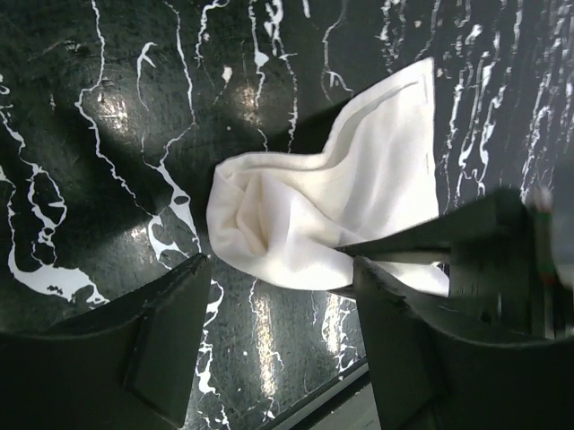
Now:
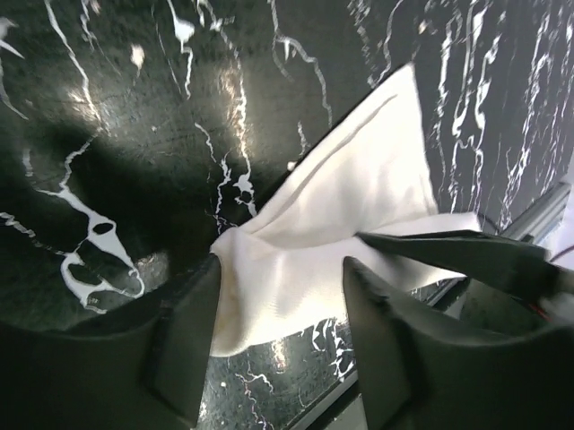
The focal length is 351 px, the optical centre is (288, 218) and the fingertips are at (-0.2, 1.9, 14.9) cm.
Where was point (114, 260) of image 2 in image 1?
[184, 227]
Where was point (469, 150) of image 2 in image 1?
[472, 182]
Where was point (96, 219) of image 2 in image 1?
[178, 192]
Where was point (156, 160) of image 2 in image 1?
[226, 153]
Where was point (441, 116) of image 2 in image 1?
[450, 148]
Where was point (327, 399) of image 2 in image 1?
[326, 393]
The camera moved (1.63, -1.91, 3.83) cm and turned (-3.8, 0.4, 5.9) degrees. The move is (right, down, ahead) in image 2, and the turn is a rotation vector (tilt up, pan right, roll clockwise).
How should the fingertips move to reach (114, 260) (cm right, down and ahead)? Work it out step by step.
Match in image 1: (184, 227)
Lens distortion: small
Corrected for the turn = (184, 227) rotated by (3.8, -0.4, -5.9) degrees = (182, 215)
Parallax in x = 182 − 114 = 68 px
Pixels from centre = 182 − 288 = -106 px
Depth = (focal length × move right − pixels from centre × move ahead) / parallax = (351 × 1.63 − (-106) × 3.83) / 68 = (572.13 − (-405.98)) / 68 = 978.11 / 68 = 14.4 cm
Right of the camera = (x − centre x) × depth / focal length = (114 − 288) × 14.4 / 351 = -7.1 cm
Down from the camera = (y − centre y) × depth / focal length = (260 − 218) × 14.4 / 351 = 1.7 cm
From the fingertips = (right, down, depth) − fingertips = (-7.1, 1.7, 14.4) − (-0.2, 1.9, 14.9) = (-6.9, -0.2, -0.5) cm
Between the fingers? no
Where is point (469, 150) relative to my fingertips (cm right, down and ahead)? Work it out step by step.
Match in image 1: (472, 182)
Lens distortion: small, but the parallax is too slight for a reliable depth
Depth by eye ≈ 32.9 cm
Right of the camera ≈ 17.2 cm
Down from the camera ≈ -6.4 cm
From the fingertips = (right, down, depth) − fingertips = (17.2, -6.4, 32.9) − (-0.2, 1.9, 14.9) = (17.4, -8.3, 18.0) cm
Between the fingers? no
